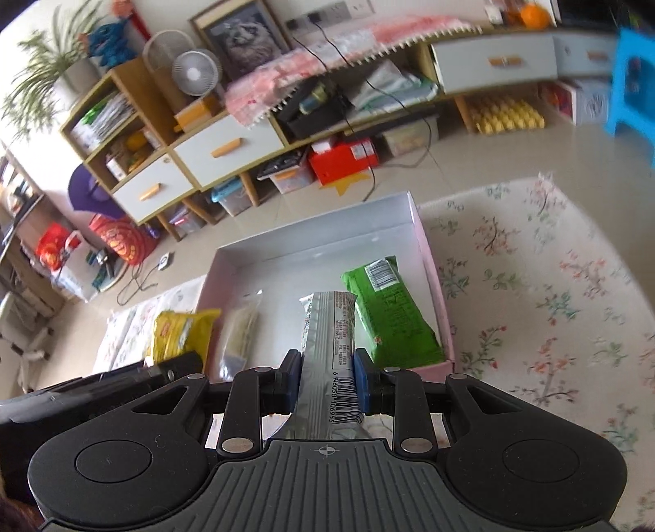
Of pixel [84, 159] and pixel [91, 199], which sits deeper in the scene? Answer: pixel [91, 199]
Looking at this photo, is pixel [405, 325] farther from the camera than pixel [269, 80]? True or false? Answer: False
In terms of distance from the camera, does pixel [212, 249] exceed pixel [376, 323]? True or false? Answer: True
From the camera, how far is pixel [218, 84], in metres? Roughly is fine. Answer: 0.85
